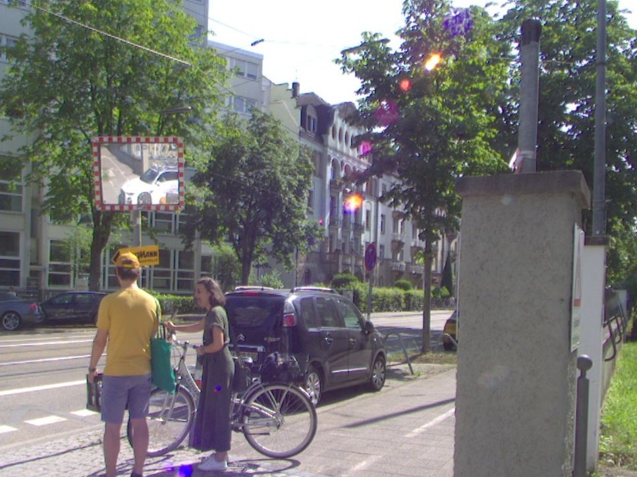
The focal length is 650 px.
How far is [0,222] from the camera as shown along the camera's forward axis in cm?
3161

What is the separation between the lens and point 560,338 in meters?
2.68

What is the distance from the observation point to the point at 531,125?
120 inches

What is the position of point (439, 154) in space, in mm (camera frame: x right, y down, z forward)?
(2770, -1851, 15653)

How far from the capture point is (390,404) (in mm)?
9279

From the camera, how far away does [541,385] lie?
8.89 feet

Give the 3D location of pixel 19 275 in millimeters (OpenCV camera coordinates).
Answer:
(-15411, 1785, 32114)

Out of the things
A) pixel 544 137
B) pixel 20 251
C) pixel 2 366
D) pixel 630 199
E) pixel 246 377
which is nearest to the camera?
pixel 544 137

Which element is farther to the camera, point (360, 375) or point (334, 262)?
point (334, 262)

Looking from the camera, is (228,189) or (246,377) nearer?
(246,377)

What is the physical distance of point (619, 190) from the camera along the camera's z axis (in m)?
27.0

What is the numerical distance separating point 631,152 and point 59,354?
28031 millimetres

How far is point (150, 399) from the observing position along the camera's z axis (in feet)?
16.3

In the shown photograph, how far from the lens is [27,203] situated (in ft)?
107

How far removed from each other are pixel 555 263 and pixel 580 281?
12cm

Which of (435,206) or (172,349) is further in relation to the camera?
(435,206)

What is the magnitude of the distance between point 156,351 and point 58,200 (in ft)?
94.4

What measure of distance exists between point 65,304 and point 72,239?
13.9 metres

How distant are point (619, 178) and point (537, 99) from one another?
26323mm

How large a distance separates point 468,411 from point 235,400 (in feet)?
13.8

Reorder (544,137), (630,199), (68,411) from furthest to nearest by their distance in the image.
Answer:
(630,199) > (68,411) > (544,137)

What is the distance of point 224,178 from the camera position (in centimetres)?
3655

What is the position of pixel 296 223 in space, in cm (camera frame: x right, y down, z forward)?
(-141, -82, 3877)
